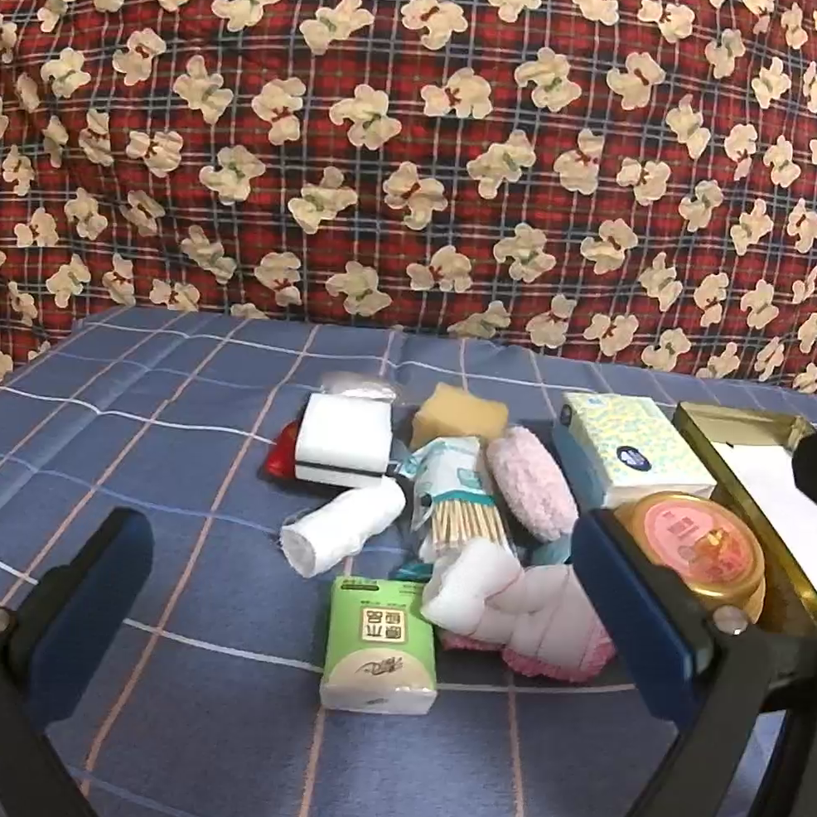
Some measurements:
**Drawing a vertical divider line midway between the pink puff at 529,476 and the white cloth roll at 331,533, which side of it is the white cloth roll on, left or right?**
left

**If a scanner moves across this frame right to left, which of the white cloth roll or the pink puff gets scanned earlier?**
the pink puff

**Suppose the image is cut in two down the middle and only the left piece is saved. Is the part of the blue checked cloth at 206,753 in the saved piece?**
yes

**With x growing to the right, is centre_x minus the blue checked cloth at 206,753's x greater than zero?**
yes

